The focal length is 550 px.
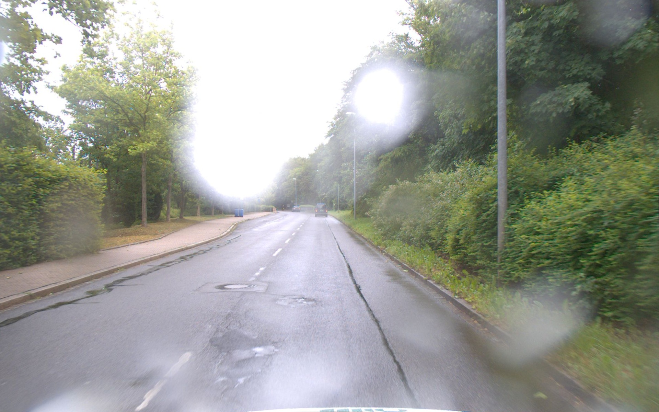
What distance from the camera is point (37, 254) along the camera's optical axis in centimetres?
1351

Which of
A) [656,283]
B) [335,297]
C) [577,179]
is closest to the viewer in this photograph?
[656,283]

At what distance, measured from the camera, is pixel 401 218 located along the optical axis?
66.7ft

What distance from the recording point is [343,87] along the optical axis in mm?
57262

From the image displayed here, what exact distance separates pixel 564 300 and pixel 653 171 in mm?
1863

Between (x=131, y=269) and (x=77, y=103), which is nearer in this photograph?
(x=131, y=269)

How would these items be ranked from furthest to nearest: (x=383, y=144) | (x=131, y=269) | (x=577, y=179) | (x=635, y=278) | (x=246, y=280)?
(x=383, y=144) → (x=131, y=269) → (x=246, y=280) → (x=577, y=179) → (x=635, y=278)

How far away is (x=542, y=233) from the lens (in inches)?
307

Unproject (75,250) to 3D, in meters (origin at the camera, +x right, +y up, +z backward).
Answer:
(-7.28, -1.28, -15.57)

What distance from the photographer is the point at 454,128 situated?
969 inches

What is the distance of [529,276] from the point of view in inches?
309

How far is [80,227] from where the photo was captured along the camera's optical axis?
15.8m

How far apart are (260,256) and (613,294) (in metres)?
11.9

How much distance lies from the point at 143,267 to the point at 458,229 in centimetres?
815

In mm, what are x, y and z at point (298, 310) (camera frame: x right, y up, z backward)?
(-540, -1524, -8199)

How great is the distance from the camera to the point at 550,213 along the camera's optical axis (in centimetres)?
747

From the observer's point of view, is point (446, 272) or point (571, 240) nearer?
point (571, 240)

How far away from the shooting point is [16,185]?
1269cm

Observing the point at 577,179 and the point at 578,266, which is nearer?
the point at 578,266

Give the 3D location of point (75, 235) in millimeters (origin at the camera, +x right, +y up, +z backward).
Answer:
(-7328, -887, -15670)

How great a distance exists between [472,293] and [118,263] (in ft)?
31.7

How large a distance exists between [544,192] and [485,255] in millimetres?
1739

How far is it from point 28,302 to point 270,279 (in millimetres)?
4337
